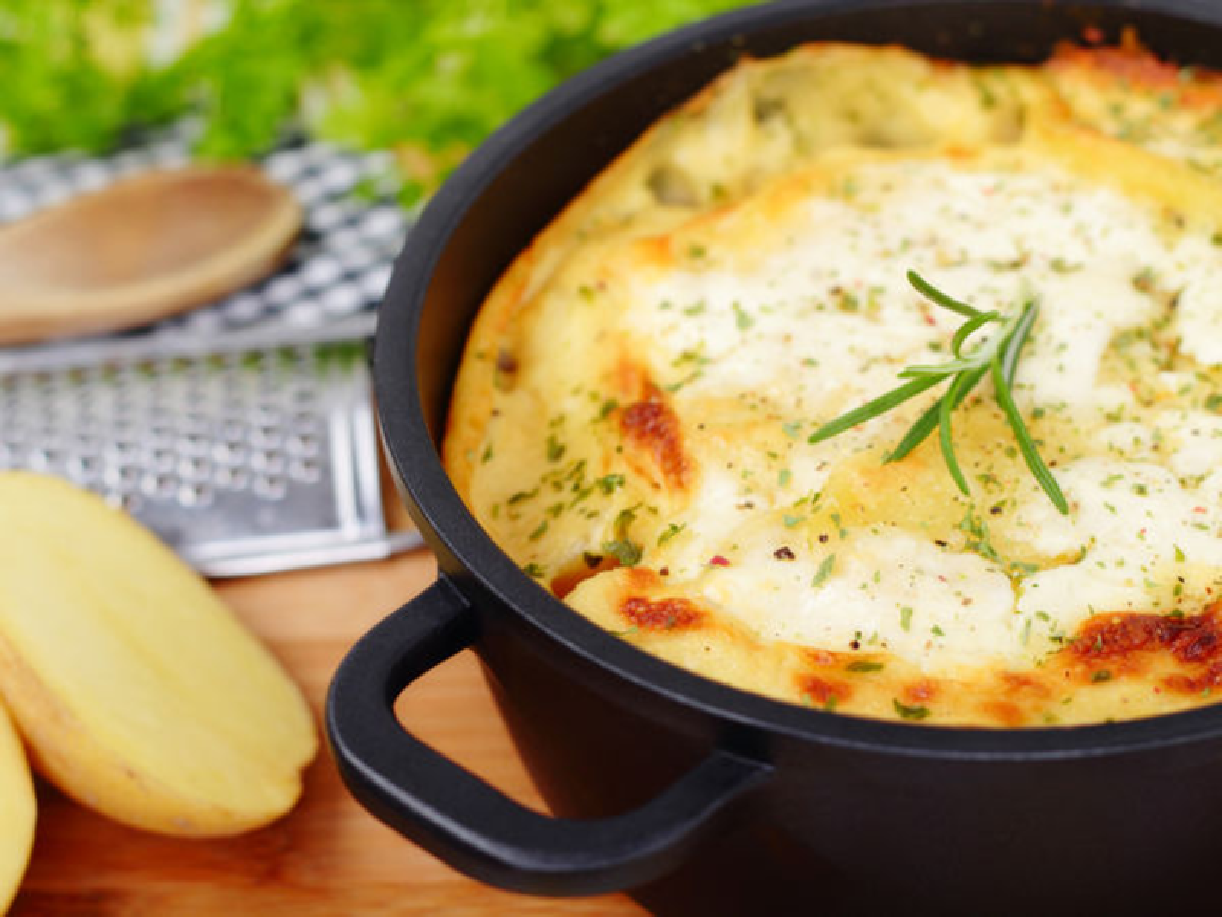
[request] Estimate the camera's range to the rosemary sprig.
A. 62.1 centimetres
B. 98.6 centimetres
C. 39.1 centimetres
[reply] C. 39.1 centimetres
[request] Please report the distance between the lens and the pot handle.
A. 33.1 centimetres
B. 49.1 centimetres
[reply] A. 33.1 centimetres
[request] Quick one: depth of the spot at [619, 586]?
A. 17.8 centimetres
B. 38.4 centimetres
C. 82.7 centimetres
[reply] B. 38.4 centimetres
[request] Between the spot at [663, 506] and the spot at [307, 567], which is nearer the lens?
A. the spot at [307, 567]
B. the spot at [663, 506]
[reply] B. the spot at [663, 506]
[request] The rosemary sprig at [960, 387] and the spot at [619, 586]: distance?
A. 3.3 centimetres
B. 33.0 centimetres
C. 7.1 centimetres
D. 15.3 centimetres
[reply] C. 7.1 centimetres
